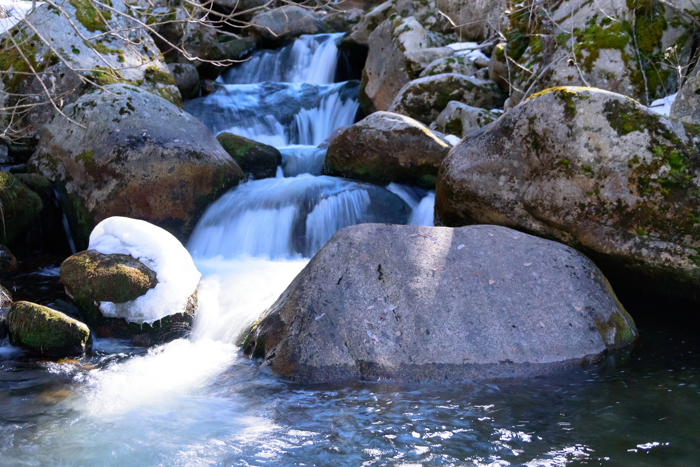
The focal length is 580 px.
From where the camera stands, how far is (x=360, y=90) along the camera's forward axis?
11.5m

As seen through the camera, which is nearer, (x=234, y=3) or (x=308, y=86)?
(x=308, y=86)

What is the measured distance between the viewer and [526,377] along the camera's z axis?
397cm

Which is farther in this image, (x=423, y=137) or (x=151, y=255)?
(x=423, y=137)

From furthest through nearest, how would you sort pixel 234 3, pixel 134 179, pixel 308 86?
pixel 234 3
pixel 308 86
pixel 134 179

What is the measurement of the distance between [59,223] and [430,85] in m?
5.81

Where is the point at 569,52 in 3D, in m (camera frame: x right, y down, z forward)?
(2.92, -2.41, 7.87)

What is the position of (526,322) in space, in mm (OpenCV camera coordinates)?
(1253, 631, 4196)

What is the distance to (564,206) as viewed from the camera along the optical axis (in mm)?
4906

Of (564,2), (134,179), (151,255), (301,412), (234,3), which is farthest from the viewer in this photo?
(234,3)

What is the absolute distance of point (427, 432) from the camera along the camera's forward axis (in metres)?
3.33

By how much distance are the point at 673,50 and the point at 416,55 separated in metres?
4.42

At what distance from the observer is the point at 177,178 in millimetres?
7165

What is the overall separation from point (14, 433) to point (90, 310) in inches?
69.3

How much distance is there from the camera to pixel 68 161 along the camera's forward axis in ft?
23.8

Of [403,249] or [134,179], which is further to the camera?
[134,179]

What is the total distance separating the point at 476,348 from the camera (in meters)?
4.07

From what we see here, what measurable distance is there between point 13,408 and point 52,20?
740 cm

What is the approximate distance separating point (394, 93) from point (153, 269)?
21.8 feet

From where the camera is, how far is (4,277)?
6.24 meters

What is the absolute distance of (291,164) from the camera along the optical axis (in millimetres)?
8989

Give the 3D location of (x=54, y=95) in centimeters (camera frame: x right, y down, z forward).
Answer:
(-356, -167, 692)

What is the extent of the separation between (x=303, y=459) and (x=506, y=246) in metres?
2.41
